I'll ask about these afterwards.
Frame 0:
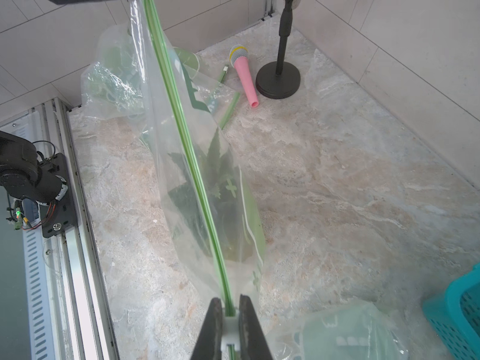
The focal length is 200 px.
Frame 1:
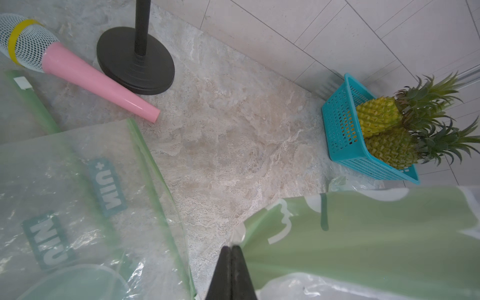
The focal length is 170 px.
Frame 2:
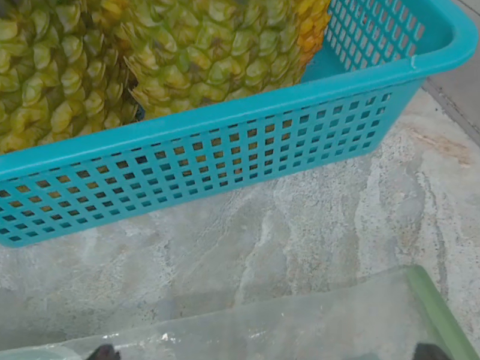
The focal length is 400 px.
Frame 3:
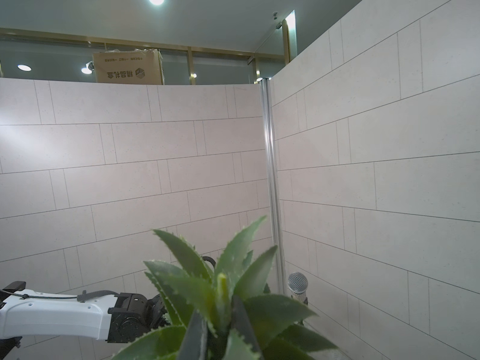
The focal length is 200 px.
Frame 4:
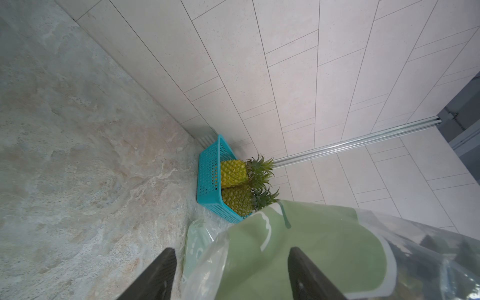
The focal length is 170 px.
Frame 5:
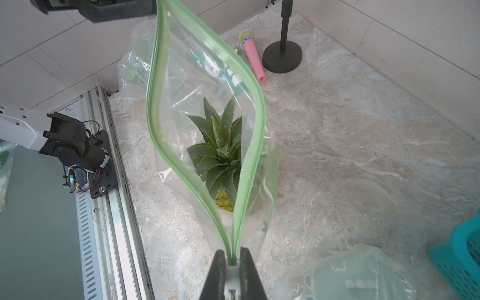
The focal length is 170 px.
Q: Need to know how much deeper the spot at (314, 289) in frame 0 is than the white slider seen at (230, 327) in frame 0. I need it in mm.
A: 273 millimetres
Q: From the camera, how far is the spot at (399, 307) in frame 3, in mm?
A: 540 millimetres
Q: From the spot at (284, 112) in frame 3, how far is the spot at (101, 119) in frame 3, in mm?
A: 661 millimetres
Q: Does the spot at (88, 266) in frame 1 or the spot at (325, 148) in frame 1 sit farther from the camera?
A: the spot at (325, 148) in frame 1
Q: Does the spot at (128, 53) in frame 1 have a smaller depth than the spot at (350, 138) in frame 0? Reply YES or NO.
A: YES
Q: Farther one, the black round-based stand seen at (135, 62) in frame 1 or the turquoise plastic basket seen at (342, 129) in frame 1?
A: the turquoise plastic basket
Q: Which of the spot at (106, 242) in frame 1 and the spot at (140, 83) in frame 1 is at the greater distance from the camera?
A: the spot at (140, 83) in frame 1
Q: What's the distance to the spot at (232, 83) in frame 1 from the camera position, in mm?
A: 379 millimetres
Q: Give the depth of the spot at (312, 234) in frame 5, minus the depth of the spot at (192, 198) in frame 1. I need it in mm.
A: 84 millimetres
